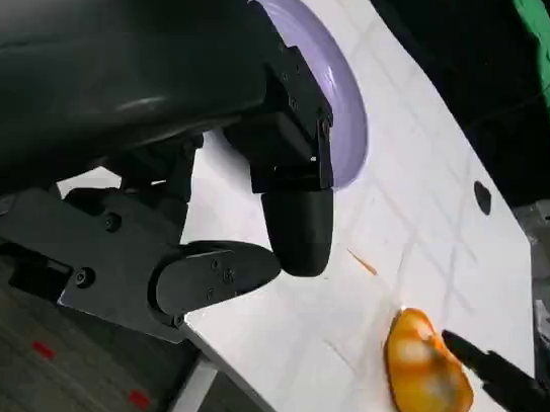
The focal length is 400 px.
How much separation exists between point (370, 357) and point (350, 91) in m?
0.251

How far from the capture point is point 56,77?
0.051m

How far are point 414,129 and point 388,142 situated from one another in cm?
8.0

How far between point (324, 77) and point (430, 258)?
242 millimetres

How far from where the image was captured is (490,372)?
0.312m

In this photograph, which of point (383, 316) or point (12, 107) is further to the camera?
point (383, 316)

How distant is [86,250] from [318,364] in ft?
0.878

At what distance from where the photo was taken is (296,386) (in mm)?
287

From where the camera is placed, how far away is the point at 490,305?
541 millimetres

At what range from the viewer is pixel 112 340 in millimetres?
854

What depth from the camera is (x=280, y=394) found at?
0.276 metres

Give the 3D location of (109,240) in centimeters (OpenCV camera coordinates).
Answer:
(-3.3, 0.7, 7.9)

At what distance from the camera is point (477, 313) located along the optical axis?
0.509 m

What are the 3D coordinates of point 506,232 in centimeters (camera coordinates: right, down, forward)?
(38.6, 4.4, 66.0)

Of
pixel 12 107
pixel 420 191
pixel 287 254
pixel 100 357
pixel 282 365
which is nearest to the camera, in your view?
pixel 12 107

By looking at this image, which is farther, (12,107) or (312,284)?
(312,284)

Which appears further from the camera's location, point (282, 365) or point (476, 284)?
point (476, 284)

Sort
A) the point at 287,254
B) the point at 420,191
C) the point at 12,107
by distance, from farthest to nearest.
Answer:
the point at 420,191
the point at 287,254
the point at 12,107

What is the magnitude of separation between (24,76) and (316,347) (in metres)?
0.297

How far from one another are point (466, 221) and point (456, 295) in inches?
4.96

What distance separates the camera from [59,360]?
0.774 m

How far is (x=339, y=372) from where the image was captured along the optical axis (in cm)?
31.9

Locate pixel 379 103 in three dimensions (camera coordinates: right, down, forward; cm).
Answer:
(12.4, -12.2, 47.5)
